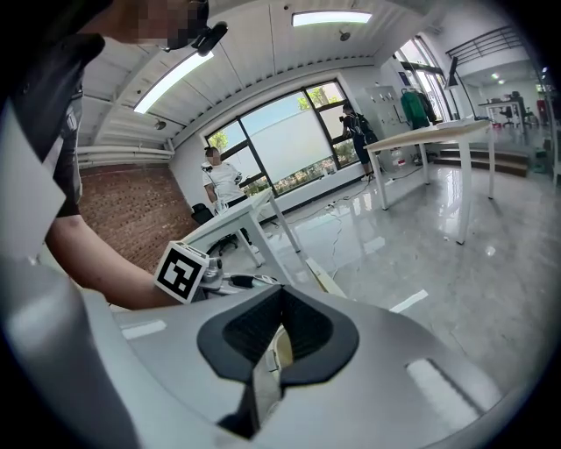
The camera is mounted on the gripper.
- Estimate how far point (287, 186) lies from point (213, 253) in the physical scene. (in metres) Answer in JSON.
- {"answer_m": 2.23}
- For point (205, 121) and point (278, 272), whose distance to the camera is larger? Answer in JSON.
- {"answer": "point (205, 121)"}
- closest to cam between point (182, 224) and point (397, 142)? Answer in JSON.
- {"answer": "point (397, 142)"}
